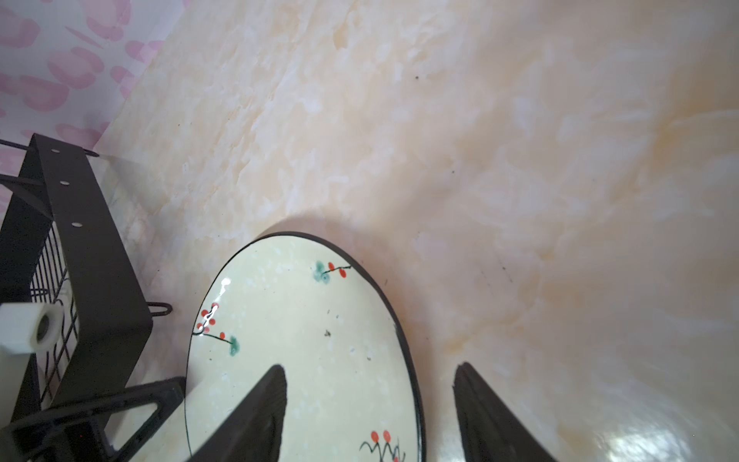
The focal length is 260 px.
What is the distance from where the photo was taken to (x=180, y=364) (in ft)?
0.83

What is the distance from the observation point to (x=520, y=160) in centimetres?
13.3

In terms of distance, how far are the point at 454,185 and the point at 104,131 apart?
59.1cm

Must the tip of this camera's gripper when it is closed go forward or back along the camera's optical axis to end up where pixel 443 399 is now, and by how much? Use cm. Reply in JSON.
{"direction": "forward", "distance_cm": 4.2}

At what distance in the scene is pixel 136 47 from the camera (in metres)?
0.39

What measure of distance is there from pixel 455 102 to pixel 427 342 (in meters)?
0.13

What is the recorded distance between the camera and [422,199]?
6.15 inches

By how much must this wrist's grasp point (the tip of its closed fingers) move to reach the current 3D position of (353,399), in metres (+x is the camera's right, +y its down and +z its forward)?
(-0.009, 0.043, 0.060)

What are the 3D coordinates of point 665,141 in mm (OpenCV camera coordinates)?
(125, -36, 108)

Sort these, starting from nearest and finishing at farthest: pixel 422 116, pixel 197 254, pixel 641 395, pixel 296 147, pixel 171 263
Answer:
pixel 641 395, pixel 422 116, pixel 296 147, pixel 197 254, pixel 171 263

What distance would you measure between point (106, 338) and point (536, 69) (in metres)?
0.36

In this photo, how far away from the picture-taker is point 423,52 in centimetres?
16.7

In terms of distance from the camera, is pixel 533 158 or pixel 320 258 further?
pixel 320 258

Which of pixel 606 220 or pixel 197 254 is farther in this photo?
pixel 197 254

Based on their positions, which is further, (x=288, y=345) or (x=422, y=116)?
(x=288, y=345)

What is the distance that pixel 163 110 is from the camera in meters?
0.34

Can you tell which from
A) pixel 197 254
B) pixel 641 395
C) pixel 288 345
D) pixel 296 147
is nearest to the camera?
pixel 641 395

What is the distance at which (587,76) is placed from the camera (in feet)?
0.41

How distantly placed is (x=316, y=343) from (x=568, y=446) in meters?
0.14

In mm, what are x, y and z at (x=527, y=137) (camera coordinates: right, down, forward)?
(83, -45, 132)

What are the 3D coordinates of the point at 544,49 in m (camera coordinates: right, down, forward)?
(0.092, -0.089, 0.134)

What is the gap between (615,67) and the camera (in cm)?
11.9

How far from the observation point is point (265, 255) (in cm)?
19.0

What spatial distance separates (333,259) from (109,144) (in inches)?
19.58

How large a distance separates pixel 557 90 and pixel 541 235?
0.07m

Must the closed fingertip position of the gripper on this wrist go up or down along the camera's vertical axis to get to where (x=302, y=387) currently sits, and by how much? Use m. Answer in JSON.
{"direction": "down", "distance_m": 0.048}

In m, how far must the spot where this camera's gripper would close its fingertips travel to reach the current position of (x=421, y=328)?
0.06
